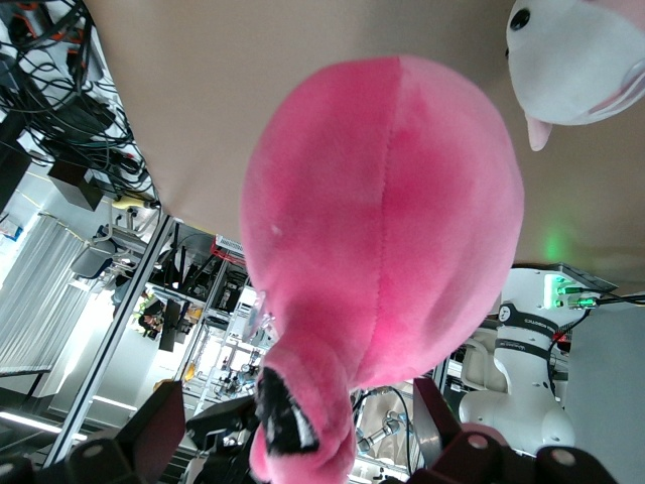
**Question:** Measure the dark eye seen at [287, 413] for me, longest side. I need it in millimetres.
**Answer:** 46 mm end to end.

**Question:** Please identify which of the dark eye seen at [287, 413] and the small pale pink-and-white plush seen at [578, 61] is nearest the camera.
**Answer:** Pretty sure it's the dark eye.

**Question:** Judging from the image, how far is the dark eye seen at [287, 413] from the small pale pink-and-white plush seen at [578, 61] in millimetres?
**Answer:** That's roughly 291 mm.

